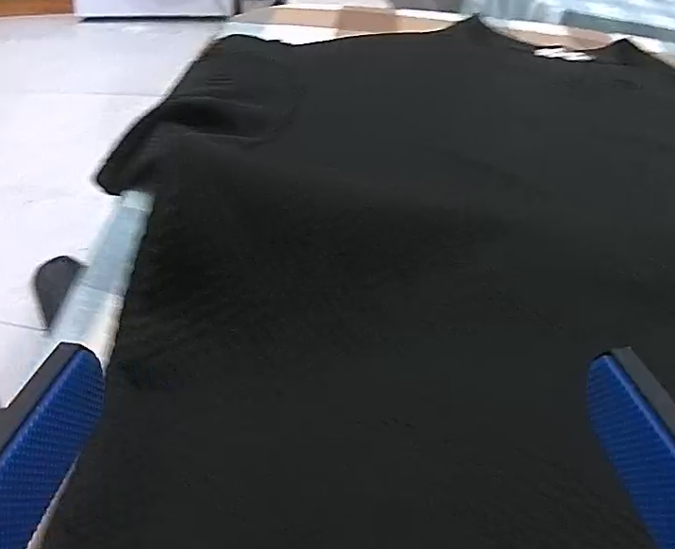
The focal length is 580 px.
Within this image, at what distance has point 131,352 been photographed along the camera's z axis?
27.8 centimetres

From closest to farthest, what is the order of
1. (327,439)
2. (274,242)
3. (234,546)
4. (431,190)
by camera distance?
1. (234,546)
2. (327,439)
3. (274,242)
4. (431,190)

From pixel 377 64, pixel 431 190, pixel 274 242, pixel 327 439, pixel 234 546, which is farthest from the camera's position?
pixel 377 64

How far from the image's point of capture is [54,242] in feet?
3.832

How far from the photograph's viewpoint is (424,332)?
305mm

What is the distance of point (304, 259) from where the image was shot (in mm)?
320

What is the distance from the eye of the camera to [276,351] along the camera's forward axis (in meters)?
0.287

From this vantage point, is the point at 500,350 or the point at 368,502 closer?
the point at 368,502

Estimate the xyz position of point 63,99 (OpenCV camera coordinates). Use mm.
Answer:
(-898, -543, 1689)

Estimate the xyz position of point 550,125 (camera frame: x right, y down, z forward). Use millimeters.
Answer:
(196, -132, 499)

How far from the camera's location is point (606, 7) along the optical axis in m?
1.231

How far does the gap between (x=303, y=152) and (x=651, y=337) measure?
0.936ft

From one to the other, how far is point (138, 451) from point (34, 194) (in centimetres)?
127.2

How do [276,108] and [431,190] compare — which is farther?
[276,108]

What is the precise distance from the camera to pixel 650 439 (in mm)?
91

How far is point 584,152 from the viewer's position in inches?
18.36

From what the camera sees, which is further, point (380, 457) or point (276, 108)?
point (276, 108)

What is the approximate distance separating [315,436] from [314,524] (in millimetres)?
45

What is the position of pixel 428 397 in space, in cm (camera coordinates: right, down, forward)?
(4.3, 6.0, 27.4)

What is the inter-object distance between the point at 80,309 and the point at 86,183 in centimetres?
114.7

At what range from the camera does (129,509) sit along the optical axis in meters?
0.218

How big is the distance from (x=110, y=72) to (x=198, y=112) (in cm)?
165.1

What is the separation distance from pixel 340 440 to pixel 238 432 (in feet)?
0.149
